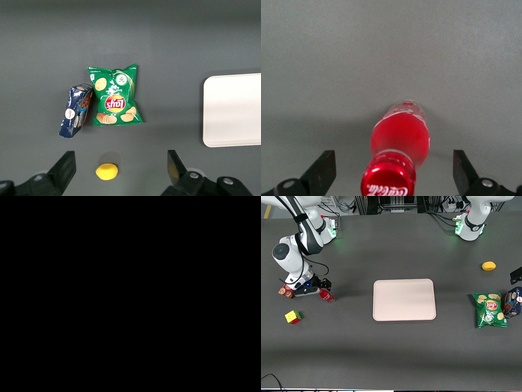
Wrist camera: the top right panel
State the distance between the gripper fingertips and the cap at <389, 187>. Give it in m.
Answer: 0.05m
